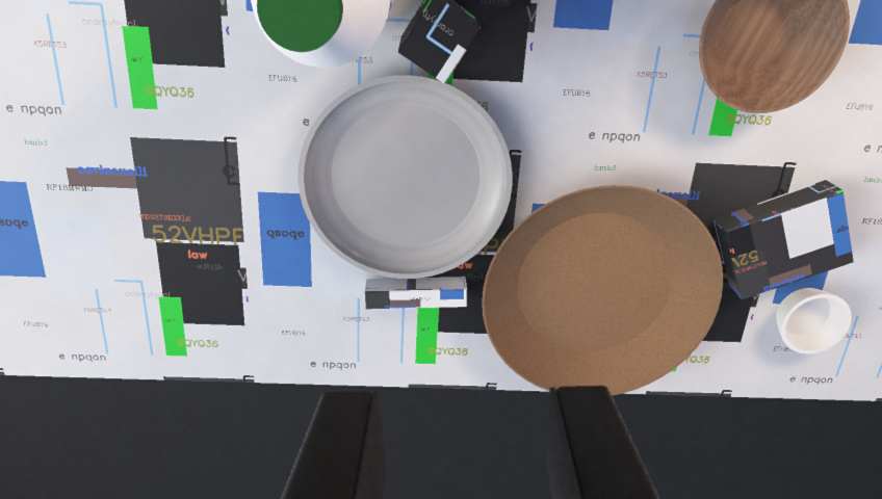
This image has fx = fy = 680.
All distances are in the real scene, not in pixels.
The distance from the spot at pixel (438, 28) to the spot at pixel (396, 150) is 0.112 metres.
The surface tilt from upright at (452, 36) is 90°.
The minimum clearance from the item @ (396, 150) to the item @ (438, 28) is 0.009 metres.
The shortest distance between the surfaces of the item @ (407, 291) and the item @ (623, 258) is 0.011 metres.
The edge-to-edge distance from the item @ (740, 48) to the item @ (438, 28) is 0.133 metres.
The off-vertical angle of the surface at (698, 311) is 50°.
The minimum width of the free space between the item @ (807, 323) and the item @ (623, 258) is 0.055 metres.
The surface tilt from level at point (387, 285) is 90°.
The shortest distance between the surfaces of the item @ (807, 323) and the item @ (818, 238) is 0.019 metres.
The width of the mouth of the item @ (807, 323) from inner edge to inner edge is 0.046 metres.
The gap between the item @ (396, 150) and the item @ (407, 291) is 0.007 metres.
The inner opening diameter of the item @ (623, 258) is 0.170 metres.
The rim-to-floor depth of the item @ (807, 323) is 0.016 metres.
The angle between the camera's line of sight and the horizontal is 65°.
